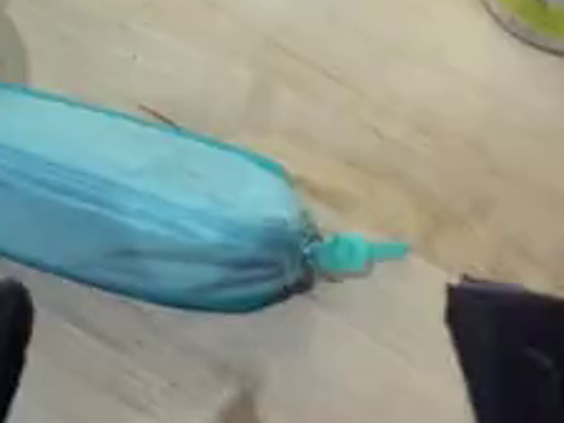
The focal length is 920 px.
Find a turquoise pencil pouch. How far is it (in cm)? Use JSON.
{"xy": [109, 198], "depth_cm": 38.7}
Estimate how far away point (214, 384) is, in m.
0.445
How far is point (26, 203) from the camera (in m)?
0.404
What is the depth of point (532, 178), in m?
0.458
